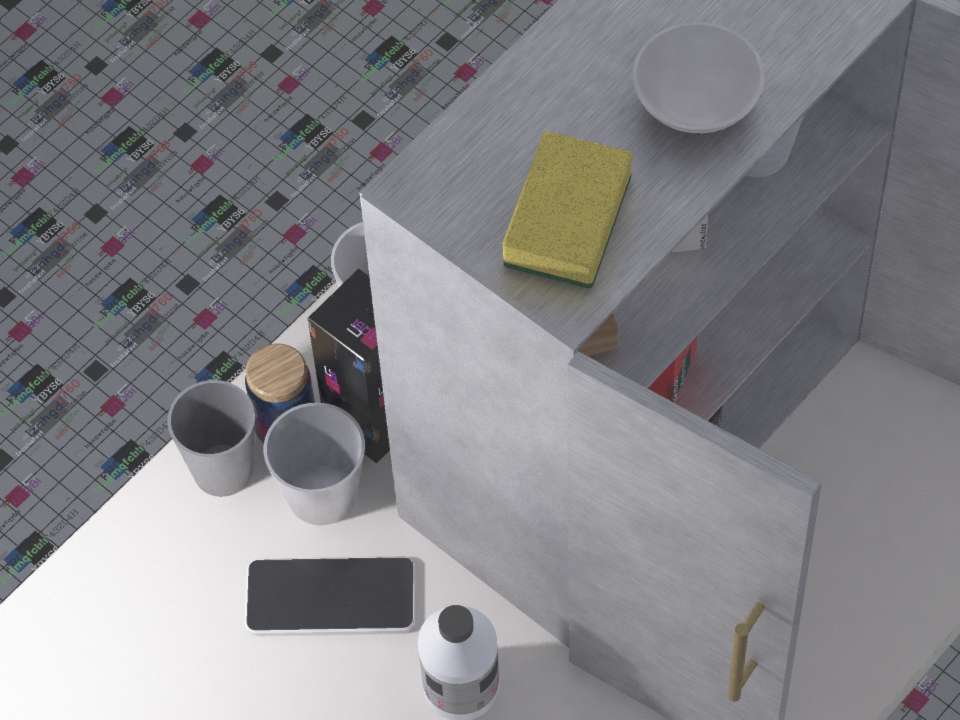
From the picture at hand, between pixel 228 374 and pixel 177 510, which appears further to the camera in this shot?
pixel 228 374

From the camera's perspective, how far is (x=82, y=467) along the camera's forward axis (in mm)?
3764

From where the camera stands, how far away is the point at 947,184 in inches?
98.13

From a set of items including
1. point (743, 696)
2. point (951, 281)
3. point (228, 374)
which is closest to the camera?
point (743, 696)

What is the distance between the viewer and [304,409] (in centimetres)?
265.7

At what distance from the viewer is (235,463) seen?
2654 mm

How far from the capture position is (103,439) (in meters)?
3.784

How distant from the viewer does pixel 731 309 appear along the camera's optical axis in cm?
258.6

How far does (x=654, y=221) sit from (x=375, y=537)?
23.43 inches

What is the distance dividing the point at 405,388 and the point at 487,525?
17.0 cm

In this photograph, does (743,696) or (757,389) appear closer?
(743,696)

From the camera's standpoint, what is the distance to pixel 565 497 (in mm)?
2375

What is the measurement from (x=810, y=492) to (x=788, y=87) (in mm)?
353

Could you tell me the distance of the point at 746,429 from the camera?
272.9cm

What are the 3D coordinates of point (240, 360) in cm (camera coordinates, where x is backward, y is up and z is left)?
(-383.6, -0.1, 31.5)

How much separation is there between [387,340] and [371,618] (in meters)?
0.345

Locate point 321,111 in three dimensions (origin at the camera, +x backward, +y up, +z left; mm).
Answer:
(-4030, 343, 219)
